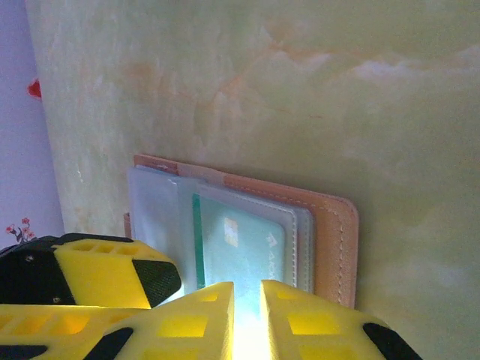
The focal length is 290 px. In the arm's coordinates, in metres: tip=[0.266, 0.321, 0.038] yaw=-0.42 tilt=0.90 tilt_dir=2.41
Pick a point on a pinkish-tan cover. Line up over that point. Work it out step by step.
Pinkish-tan cover: at (333, 240)
Going straight down, the gripper lands at: (275, 280)
Error right in the image ≈ 0.017 m
Error up in the image ≈ 0.018 m
Image right, in the arm's axes = (cos(yaw), sin(yaw)) = (cos(-0.42), sin(-0.42)) = (0.913, -0.408)
Image up, in the arm's axes = (-sin(yaw), cos(yaw)) = (0.408, 0.913)
Move = error right × image right + error up × image up = 0.017 × (0.913, -0.408) + 0.018 × (0.408, 0.913) = (0.023, 0.009) m
New position = tip + move = (0.266, 0.321) + (0.023, 0.009) = (0.289, 0.330) m
Length of the move = √(0.023² + 0.009²) = 0.025 m
Lined up before the move (within 0.02 m)? 0.025 ≥ 0.02, so no
